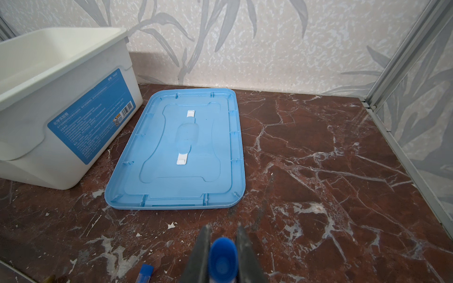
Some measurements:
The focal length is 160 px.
How wide is the blue lid @ (180, 167) from the gripper's point of view? Use a full sentence.
=> The real-world width of the blue lid @ (180, 167) is close to 0.252 m.
Tell me: the white bin or the blue label, which is nearer the camera? Use a full sentence.
=> Comparing the white bin and the blue label, the smaller distance from the camera belongs to the white bin.
How broad is the blue label? Use a full sentence.
=> The blue label is approximately 0.095 m in width.
Depth reading at the blue lid @ (180, 167)? Use a full sentence.
=> The range from the camera to the blue lid @ (180, 167) is 0.315 m.
How long is the blue label, measured along its longest visible side? Use a full sentence.
=> The longest measurement of the blue label is around 0.176 m.
